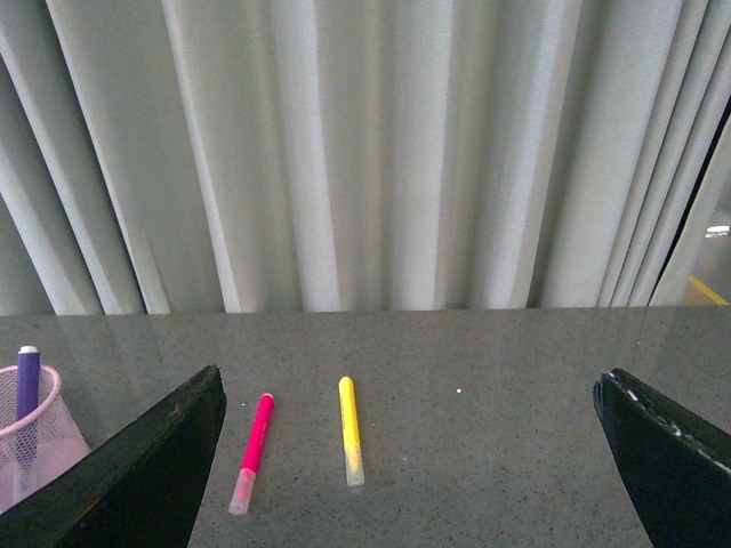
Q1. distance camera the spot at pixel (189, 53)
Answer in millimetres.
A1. roughly 477 millimetres

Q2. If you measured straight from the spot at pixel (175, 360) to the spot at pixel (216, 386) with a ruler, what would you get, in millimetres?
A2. roughly 527 millimetres

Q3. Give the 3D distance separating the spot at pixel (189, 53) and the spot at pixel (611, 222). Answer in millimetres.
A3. roughly 537 millimetres

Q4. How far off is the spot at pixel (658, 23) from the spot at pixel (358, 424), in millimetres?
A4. roughly 507 millimetres

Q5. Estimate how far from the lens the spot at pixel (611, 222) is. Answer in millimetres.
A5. roughly 577 millimetres

